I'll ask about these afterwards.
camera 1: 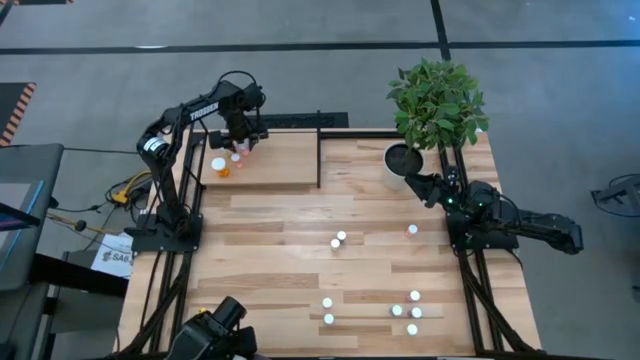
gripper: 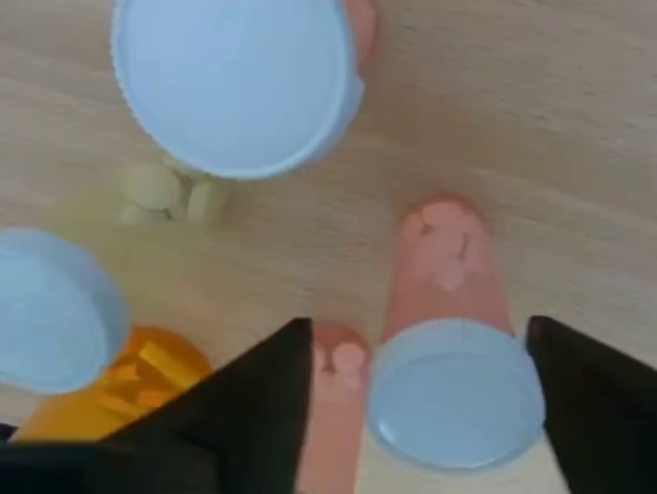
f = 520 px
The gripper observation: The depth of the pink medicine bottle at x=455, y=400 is three inches.
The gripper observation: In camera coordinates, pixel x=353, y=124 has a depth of five inches.
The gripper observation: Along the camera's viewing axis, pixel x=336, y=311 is six inches out.
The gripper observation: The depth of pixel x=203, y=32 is two inches.
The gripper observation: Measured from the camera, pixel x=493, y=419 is three inches away.
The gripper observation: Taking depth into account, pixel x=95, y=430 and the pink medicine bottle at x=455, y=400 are four inches apart.
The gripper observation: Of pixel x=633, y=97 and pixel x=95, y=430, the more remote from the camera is pixel x=95, y=430.
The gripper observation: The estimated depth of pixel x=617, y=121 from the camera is four inches.
